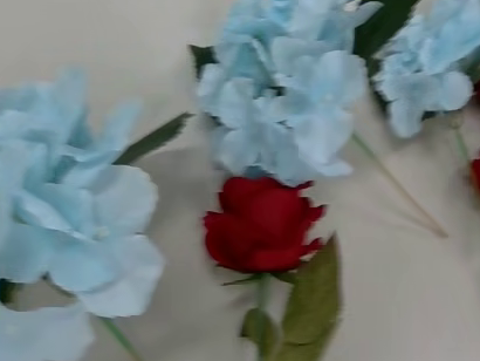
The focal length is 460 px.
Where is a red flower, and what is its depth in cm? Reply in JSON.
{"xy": [262, 225], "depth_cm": 28.3}
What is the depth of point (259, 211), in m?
0.285
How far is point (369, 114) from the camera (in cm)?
43.9
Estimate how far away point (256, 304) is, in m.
0.335
